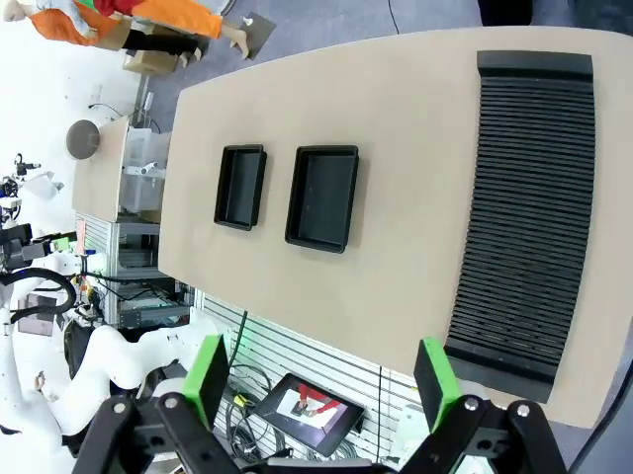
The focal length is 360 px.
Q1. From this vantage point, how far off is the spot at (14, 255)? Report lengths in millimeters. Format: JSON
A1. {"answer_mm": 521}

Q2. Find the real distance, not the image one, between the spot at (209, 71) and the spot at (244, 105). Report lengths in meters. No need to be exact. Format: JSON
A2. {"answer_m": 1.99}

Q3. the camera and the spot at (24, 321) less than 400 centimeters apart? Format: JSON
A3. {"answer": true}

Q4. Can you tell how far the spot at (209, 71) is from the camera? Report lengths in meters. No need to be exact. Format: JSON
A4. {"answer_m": 2.41}

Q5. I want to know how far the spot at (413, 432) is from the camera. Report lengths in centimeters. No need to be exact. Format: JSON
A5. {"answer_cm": 67}

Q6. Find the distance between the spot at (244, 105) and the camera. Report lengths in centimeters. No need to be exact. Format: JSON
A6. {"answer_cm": 82}

